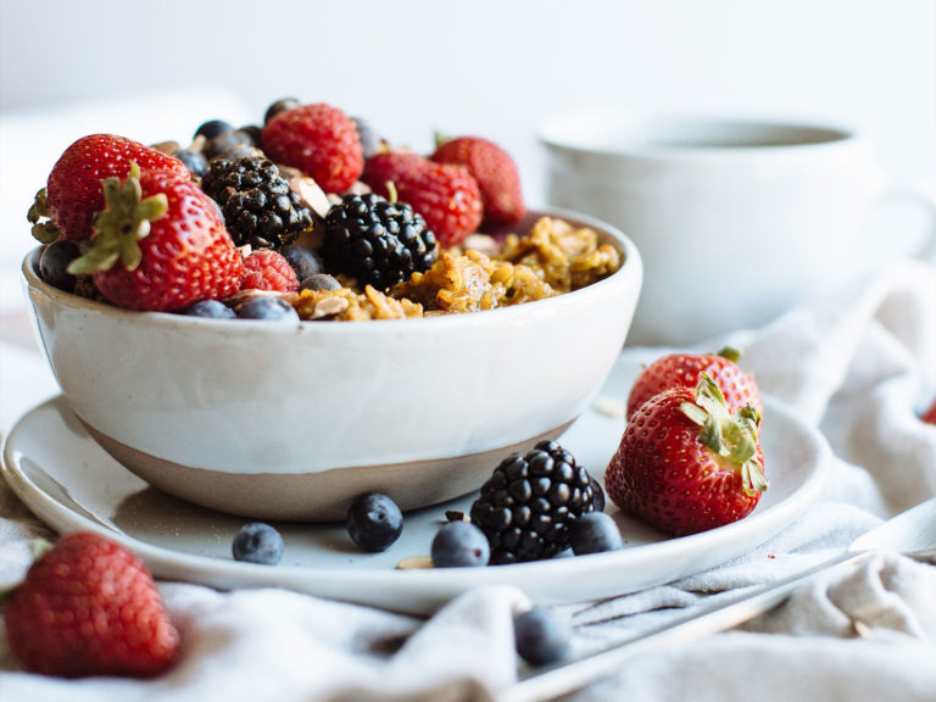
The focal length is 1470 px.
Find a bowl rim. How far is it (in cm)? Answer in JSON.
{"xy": [377, 324], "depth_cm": 34.2}
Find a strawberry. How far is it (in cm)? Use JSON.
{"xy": [160, 245], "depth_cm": 33.4}
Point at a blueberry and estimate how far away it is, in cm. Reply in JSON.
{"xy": [268, 310], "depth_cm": 34.4}
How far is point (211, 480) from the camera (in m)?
0.37
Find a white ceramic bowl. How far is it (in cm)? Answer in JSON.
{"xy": [330, 391], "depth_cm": 34.7}
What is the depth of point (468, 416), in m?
0.36
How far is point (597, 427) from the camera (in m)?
0.45
